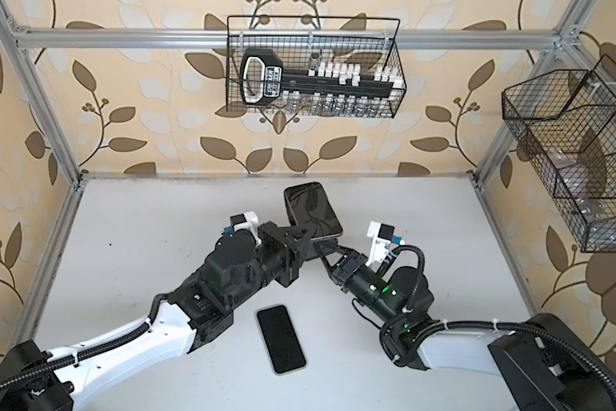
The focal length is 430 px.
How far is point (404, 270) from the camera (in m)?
0.687
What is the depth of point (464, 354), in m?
0.580
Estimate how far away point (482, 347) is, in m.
0.536
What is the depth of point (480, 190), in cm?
123.4
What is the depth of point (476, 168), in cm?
124.3
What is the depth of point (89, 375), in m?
0.455
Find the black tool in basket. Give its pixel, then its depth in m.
(263, 80), 0.853 m
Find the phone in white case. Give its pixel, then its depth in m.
(282, 342), 0.901 m
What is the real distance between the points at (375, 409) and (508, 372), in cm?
40.4
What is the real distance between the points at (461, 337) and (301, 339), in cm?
39.0
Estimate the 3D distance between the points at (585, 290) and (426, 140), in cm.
49.9
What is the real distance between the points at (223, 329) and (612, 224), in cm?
59.9
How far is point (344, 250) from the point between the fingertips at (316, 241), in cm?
6.3
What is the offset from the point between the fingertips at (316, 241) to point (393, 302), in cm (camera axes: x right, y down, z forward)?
10.3, 9.0, -14.5
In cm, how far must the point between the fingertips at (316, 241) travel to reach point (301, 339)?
22.8
